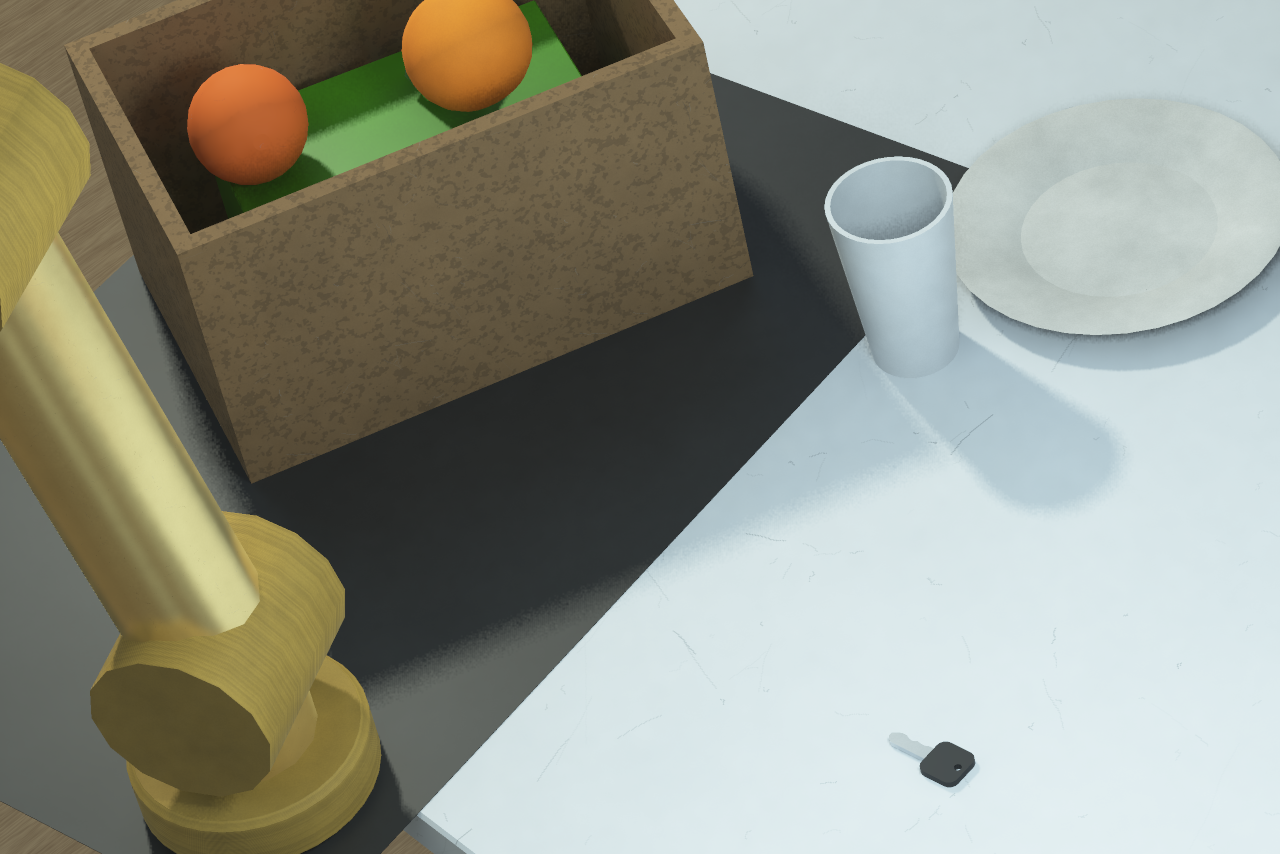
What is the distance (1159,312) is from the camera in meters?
2.609

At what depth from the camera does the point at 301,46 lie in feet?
8.951

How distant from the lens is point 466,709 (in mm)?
2508

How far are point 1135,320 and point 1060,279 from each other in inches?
2.49

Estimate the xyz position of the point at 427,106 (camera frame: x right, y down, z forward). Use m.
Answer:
(-0.117, -0.176, 2.695)

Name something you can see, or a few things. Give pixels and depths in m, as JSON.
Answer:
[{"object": "plate", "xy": [1117, 216], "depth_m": 2.681}]

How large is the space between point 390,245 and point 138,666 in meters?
0.322

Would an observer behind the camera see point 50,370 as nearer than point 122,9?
Yes

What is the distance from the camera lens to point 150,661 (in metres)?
2.372

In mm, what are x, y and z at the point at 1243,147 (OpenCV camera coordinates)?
(331, -153, 2689)

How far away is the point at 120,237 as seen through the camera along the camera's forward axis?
3.876 m

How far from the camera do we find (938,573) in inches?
99.18

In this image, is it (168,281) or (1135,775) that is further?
(168,281)

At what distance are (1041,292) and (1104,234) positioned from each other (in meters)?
0.059

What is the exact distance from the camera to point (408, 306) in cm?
262.1

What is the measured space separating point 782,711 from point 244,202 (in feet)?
1.431

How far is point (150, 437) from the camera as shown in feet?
7.628
